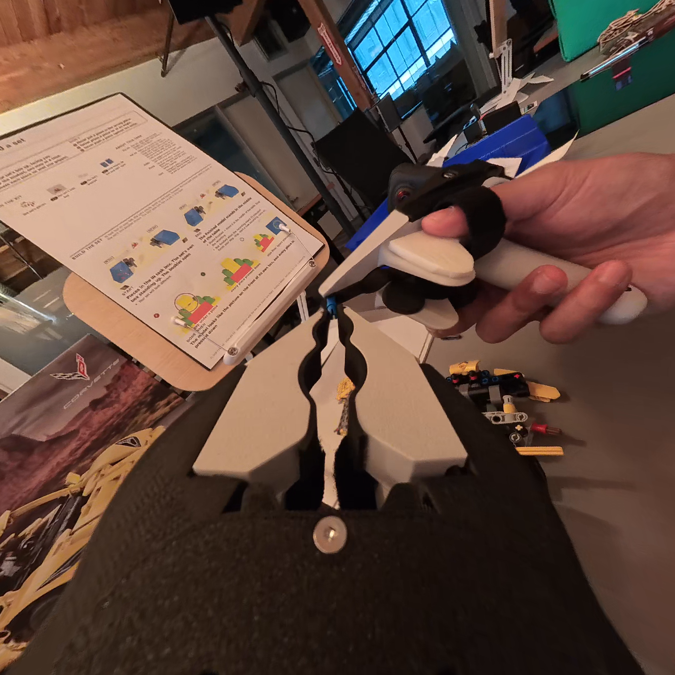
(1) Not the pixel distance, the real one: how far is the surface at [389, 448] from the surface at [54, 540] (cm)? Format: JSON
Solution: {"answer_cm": 40.7}
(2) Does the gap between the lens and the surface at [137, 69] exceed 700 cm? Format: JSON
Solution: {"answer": false}
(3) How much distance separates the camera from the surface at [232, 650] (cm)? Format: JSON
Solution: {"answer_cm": 3.8}
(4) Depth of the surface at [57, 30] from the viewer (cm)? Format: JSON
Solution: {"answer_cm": 278.3}
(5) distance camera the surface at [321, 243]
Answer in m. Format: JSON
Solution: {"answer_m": 0.501}
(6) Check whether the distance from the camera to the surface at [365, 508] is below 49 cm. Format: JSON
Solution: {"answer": true}
